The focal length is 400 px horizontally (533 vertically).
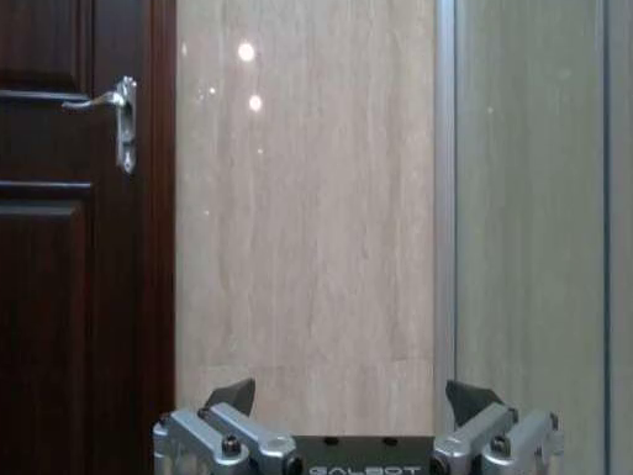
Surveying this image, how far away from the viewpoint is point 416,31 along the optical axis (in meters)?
0.859

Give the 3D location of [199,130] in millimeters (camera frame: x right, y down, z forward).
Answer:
(-228, -156, 799)

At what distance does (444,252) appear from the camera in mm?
828

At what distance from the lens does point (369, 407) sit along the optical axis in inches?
32.50

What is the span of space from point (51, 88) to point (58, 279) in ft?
0.989

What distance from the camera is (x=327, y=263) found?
82.1 cm

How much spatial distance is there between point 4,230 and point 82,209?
15.4cm

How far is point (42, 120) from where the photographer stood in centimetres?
86.8

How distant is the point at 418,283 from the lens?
84.4cm

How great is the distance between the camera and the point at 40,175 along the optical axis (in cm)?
86.3

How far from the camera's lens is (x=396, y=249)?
839 millimetres

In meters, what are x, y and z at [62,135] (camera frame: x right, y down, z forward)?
(-0.534, -0.161, 0.870)

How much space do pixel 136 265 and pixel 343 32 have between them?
1.877 feet

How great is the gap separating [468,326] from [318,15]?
1.859ft

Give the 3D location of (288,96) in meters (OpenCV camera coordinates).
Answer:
(-0.057, -0.211, 0.822)

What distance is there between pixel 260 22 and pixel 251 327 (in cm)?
45.6

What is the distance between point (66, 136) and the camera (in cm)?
87.1

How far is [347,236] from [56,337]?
632 mm
